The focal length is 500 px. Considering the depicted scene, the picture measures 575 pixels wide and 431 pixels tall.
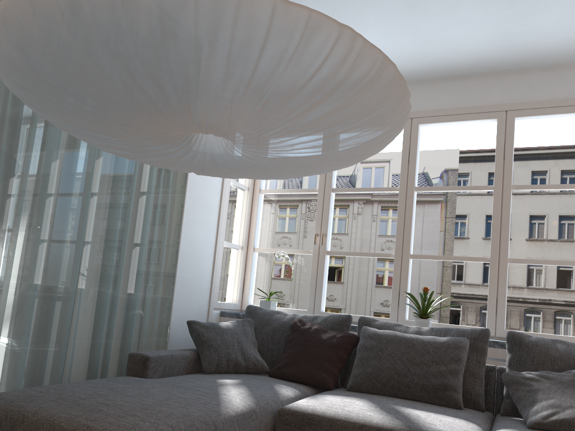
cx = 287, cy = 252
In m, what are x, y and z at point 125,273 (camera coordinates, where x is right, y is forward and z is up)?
(-1.01, 3.10, -0.13)

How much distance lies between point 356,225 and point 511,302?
20.1 m

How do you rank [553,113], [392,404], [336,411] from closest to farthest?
[336,411]
[392,404]
[553,113]

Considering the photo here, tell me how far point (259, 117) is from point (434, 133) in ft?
94.7

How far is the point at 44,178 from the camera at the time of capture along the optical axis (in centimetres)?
256

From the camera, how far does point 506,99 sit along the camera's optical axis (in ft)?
12.0

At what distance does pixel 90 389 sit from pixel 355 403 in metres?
1.30

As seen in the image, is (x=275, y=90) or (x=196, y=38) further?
(x=275, y=90)

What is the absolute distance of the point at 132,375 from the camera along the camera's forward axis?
9.22 ft

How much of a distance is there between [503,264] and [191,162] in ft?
8.07

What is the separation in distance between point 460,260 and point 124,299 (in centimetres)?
236

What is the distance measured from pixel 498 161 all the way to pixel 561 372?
1.64m

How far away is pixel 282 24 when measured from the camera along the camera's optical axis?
3.98 ft

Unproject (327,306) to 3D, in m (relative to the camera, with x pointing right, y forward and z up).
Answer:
(5.04, 63.21, -6.86)

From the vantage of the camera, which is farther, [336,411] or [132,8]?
[336,411]

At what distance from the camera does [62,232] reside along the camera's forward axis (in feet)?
8.76

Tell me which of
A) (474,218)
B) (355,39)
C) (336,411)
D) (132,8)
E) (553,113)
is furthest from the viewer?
(474,218)

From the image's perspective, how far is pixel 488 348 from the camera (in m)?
3.19

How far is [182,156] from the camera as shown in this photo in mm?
1981

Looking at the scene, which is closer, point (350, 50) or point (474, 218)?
point (350, 50)

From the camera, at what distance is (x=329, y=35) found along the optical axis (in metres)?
1.26

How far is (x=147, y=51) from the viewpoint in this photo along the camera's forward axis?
126 centimetres

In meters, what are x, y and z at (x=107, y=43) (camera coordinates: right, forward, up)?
(-0.46, 1.26, 0.53)
